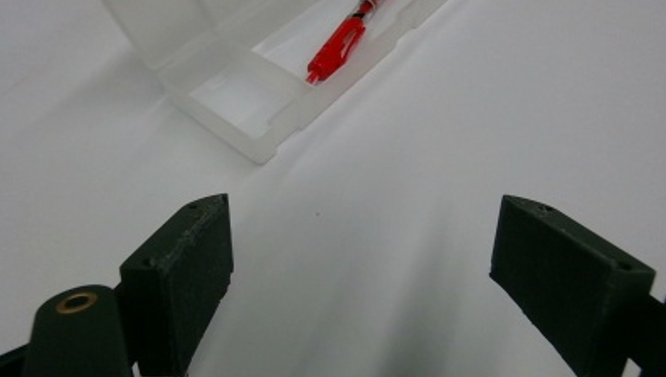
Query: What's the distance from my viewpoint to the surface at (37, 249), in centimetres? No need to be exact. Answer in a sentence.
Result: From the viewpoint of this photo, the surface at (37, 249) is 15 centimetres away.
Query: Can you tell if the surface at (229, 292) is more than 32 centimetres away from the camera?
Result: nope
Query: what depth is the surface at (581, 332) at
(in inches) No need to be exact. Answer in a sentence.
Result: The distance between the lens and the surface at (581, 332) is 3 inches.
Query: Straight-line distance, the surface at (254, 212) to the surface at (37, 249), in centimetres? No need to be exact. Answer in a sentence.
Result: The surface at (254, 212) and the surface at (37, 249) are 9 centimetres apart.
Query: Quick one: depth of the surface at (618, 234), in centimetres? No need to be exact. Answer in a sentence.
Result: From the viewpoint of this photo, the surface at (618, 234) is 15 centimetres away.
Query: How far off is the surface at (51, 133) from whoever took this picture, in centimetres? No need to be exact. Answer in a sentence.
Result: Looking through the camera, the surface at (51, 133) is about 19 centimetres away.
